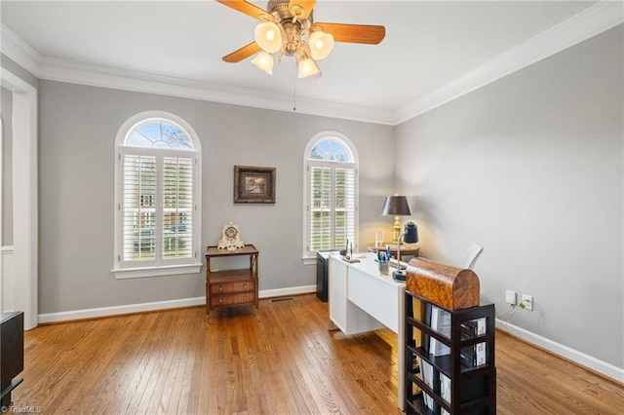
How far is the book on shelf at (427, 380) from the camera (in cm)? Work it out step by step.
Edges: (425, 361), (428, 408)
Real size ≈ 28.6 cm
Apparent size = sqrt((428 - 425)^2 + (408 - 361)^2) = 47 px
Focal length ≈ 260 px
Distance from the camera = focal length * real size / apparent size = 260 * 28.6 / 47 = 158.2 cm
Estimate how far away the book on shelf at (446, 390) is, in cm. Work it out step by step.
Edges: (440, 373), (449, 403)
Real size ≈ 17.4 cm
Apparent size = sqrt((449 - 440)^2 + (403 - 373)^2) = 31 px
Distance from the camera = focal length * real size / apparent size = 260 * 17.4 / 31 = 145.9 cm
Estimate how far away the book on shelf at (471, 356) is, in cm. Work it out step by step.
Edges: (460, 355), (486, 354)
Real size ≈ 14.4 cm
Apparent size = sqrt((486 - 460)^2 + (355 - 354)^2) = 26 px
Distance from the camera = focal length * real size / apparent size = 260 * 14.4 / 26 = 144.0 cm
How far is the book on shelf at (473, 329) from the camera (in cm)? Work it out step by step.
Edges: (460, 328), (486, 328)
Real size ≈ 14.1 cm
Apparent size = 486 - 460 = 26 px
Distance from the camera = focal length * real size / apparent size = 260 * 14.1 / 26 = 141.0 cm
